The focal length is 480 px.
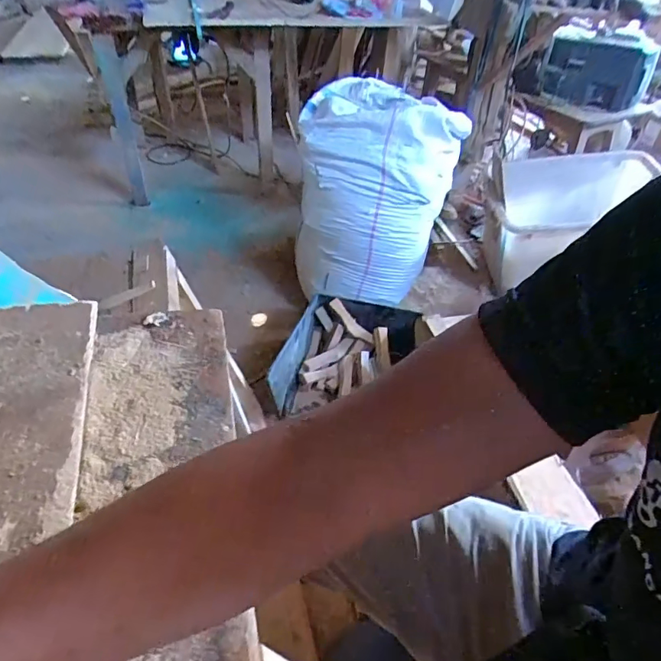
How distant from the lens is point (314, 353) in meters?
1.45

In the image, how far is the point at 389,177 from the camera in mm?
1327

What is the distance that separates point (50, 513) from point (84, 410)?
9.3 cm

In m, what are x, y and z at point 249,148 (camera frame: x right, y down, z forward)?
(-0.401, -0.895, 2.376)

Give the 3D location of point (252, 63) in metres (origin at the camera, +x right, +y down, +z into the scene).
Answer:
(-0.313, -1.079, 1.947)

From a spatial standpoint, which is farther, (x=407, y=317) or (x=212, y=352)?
(x=407, y=317)

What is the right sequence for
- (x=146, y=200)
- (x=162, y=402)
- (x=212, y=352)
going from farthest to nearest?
(x=146, y=200) → (x=212, y=352) → (x=162, y=402)

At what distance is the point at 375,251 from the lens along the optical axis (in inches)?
58.28

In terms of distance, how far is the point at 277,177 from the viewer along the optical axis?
2.18 m

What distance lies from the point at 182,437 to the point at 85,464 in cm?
7.5

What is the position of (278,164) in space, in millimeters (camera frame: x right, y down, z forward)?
(-237, -748, 2179)

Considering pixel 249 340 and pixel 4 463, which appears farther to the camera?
pixel 249 340

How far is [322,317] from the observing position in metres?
1.51

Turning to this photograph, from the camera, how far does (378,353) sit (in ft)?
4.77

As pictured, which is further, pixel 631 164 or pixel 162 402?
pixel 631 164

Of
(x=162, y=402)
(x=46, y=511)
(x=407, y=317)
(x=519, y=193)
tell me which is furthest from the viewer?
(x=519, y=193)

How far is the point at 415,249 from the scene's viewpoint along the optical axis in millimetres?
1518

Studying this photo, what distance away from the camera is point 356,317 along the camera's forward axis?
1523mm

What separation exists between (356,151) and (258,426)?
2.575 ft

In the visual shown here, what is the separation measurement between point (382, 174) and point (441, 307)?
0.66 metres

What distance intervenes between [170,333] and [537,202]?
1.54 m

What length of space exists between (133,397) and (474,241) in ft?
5.71

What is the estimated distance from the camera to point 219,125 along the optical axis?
2397mm
